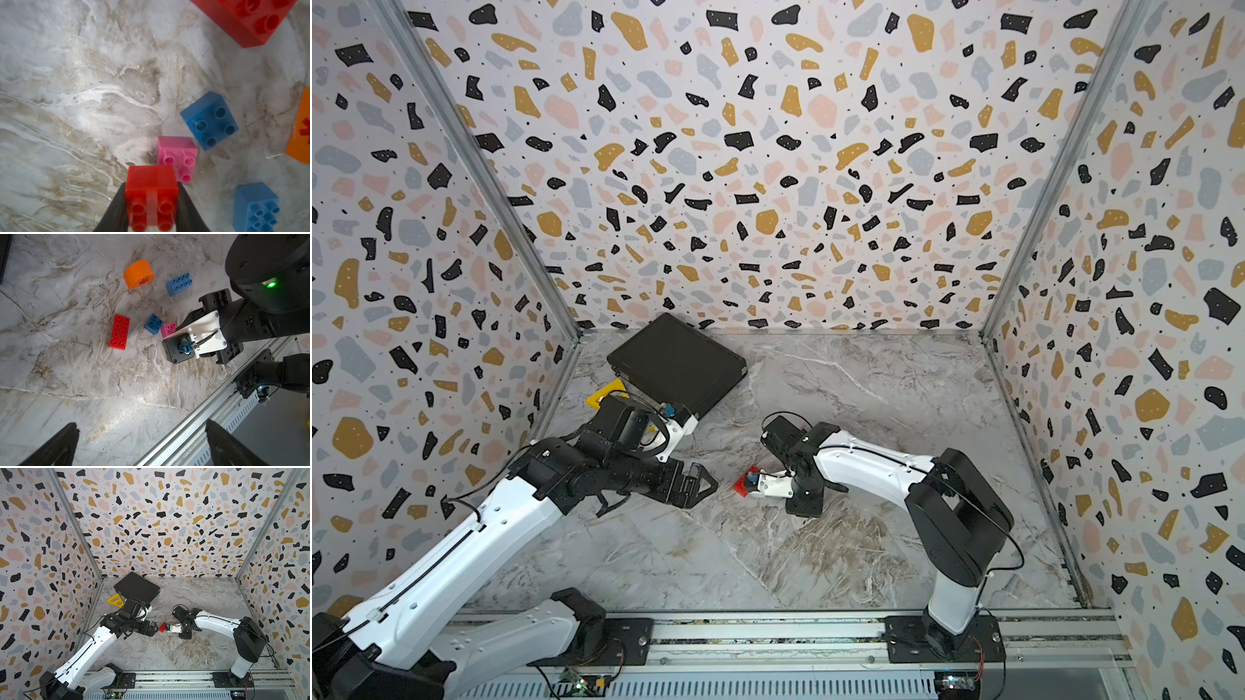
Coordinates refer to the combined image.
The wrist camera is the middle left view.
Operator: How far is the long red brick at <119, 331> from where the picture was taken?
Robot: Approximately 26.1 cm
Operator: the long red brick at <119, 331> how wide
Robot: Approximately 3.1 cm
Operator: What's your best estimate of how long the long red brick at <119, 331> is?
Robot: Approximately 6.5 cm
